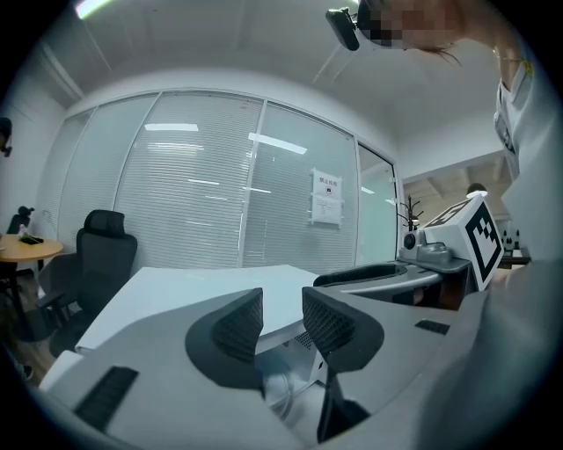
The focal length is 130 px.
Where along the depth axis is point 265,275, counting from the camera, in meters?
About 0.323 m.
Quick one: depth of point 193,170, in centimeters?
About 79.4 cm.
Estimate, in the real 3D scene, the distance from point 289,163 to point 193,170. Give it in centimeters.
That's roughly 72.9 cm.
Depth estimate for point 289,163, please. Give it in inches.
About 40.0 in.
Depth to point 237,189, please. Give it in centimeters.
Maybe 88.7 cm.
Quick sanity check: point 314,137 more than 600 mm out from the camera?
Yes
